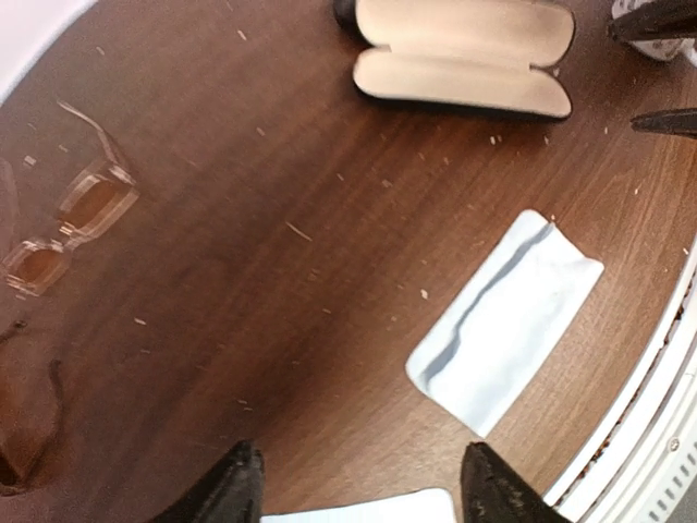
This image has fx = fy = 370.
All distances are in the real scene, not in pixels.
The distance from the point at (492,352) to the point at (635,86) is 29 centimeters.
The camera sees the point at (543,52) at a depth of 22 centimeters.
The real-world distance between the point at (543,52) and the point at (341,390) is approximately 28 centimeters.
